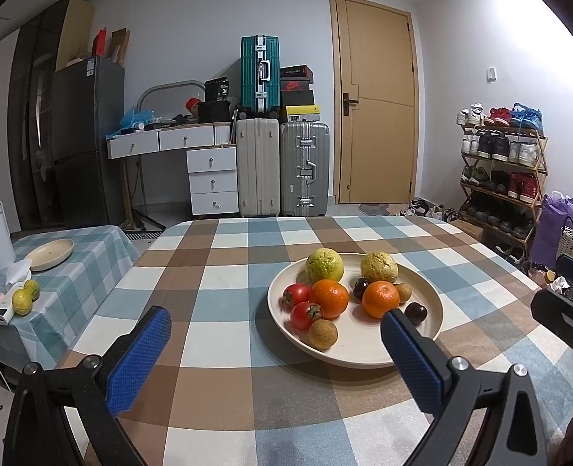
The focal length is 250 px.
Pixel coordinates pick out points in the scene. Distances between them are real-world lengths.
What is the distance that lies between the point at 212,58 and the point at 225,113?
2.324 feet

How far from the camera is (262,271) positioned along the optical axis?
356mm

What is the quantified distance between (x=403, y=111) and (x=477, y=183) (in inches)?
46.96

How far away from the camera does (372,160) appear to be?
227.4cm

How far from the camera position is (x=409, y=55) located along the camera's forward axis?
190.4 centimetres

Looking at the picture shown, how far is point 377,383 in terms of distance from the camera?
17.5cm

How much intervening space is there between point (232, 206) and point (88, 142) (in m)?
1.241

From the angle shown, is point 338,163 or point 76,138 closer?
point 76,138

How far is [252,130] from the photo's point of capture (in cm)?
156.6

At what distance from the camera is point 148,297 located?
0.920 feet

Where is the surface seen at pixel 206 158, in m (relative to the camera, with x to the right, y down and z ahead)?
(-0.540, -0.506, 1.592)

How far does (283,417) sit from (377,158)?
2.459 meters

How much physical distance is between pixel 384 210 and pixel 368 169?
0.432m

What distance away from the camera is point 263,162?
1655 mm

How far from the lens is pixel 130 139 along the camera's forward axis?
4.647 feet

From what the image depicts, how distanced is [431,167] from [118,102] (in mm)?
2985

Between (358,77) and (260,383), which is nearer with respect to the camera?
(260,383)

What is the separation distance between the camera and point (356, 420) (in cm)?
14.3

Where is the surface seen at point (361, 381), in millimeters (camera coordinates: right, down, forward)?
(64, 125, 179)

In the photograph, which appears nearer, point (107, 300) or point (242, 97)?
point (107, 300)

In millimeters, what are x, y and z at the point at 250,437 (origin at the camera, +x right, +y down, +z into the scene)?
(-23, 143, 131)

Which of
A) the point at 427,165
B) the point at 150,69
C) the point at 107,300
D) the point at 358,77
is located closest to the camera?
the point at 107,300

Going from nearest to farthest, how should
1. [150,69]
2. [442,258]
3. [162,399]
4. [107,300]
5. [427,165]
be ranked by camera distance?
1. [162,399]
2. [107,300]
3. [442,258]
4. [150,69]
5. [427,165]
